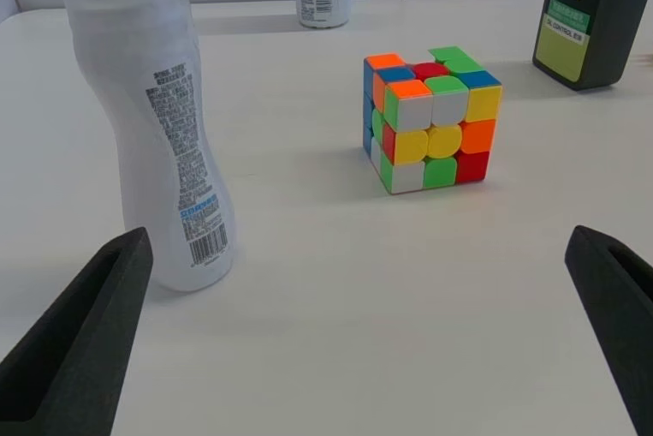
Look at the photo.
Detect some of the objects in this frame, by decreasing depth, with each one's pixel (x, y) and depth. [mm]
- yellow round object: [444, 141]; 286 mm
- rubik's cube: [430, 124]; 277 mm

